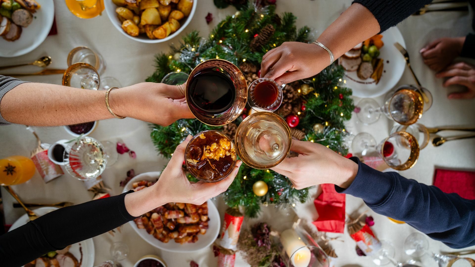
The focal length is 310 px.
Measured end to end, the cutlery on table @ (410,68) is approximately 18.8 cm.
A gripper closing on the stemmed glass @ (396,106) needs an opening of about 8.8 cm.
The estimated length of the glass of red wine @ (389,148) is 18.4 cm.
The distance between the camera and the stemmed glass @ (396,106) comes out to 84.6 cm.
